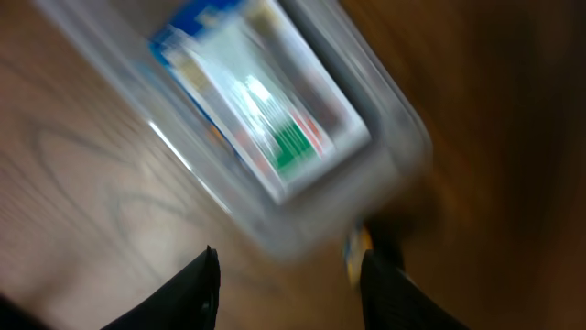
left-right and up-down from the tool axis to the container near (111, 27) (cm; count right and down as positive) ... -16, -7
the container near (111, 27) distance from lens (cm) ... 26
